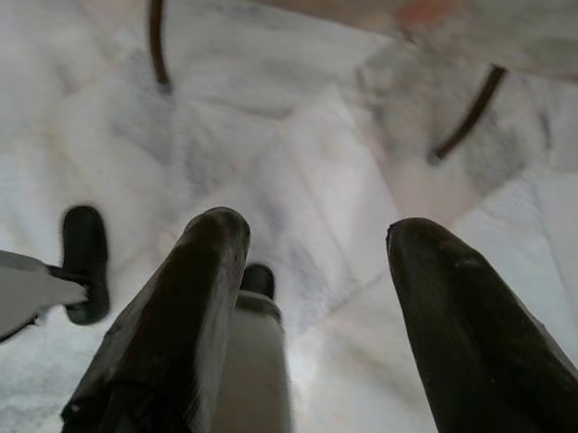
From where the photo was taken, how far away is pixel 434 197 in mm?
667

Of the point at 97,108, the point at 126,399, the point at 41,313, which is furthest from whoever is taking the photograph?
the point at 97,108

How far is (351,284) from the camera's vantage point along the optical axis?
2.185 ft

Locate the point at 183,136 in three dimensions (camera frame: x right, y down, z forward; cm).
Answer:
(-18.4, -13.8, 64.5)

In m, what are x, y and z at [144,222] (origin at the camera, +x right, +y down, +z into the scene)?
(-0.251, 0.011, 0.647)

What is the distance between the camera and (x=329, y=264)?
26.14 inches

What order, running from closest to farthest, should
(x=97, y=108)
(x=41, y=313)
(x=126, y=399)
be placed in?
(x=126, y=399) < (x=41, y=313) < (x=97, y=108)

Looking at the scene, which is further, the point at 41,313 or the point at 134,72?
the point at 134,72

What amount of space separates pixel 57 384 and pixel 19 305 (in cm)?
26.9

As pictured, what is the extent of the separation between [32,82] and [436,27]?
2.111ft

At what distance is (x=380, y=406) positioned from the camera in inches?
26.49

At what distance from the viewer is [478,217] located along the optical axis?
0.672 meters

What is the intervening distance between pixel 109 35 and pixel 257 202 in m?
0.381

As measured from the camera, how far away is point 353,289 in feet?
2.187

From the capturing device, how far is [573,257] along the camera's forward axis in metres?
0.686

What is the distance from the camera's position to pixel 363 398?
672 mm

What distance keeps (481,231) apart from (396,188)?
174mm

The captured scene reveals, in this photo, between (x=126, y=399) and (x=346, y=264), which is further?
(x=346, y=264)

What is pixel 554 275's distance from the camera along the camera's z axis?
2.252 ft

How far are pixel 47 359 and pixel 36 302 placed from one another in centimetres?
22.8

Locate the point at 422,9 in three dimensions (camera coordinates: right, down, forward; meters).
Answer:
(0.121, -0.188, 0.335)
